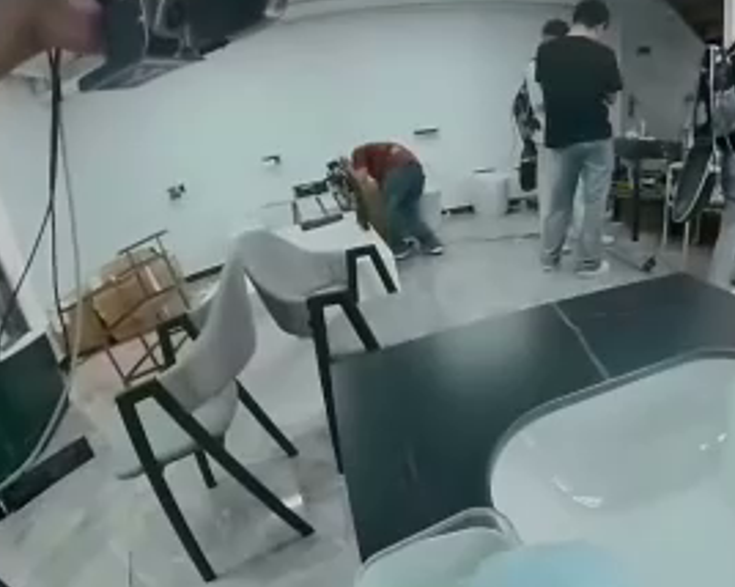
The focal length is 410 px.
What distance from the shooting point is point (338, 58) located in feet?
15.38

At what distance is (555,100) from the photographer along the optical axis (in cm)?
223.9

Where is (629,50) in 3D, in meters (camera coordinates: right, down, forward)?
(3.002, -3.456, 4.540)

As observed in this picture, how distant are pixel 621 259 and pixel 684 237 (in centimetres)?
52.9

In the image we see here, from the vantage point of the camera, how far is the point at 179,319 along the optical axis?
137.4cm

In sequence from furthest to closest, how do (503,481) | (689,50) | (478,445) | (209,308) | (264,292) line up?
(689,50) → (209,308) → (264,292) → (478,445) → (503,481)

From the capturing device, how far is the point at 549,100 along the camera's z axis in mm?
2264

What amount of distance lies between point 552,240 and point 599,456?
2.73 meters

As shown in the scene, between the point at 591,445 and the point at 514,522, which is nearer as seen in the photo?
the point at 514,522

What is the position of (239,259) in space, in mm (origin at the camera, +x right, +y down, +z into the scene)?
(-320, -89, 1129)

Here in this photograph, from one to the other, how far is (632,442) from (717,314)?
8.23 inches

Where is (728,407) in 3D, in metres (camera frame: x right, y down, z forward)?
(0.325, 0.092, 0.266)

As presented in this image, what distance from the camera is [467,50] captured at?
4.72 m

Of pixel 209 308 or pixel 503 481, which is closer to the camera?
pixel 503 481

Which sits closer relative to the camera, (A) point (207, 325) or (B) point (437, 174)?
(A) point (207, 325)

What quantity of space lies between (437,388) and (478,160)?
524.9cm

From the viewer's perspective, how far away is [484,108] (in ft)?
16.23

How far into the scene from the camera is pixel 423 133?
4.99 metres

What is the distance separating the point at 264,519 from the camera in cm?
130.3

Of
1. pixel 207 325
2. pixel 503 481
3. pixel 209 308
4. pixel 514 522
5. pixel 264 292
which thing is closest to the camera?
pixel 514 522

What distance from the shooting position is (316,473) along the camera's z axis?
4.753ft

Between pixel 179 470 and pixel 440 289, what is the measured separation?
6.517 ft

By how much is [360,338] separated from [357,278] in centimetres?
44.5
